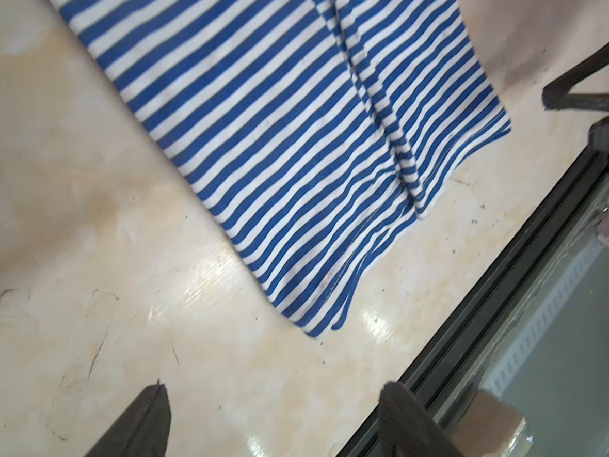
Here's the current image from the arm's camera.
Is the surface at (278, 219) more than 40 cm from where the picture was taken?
no
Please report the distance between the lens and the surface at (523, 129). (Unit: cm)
about 31.8 cm
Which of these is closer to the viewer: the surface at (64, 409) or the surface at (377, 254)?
the surface at (64, 409)
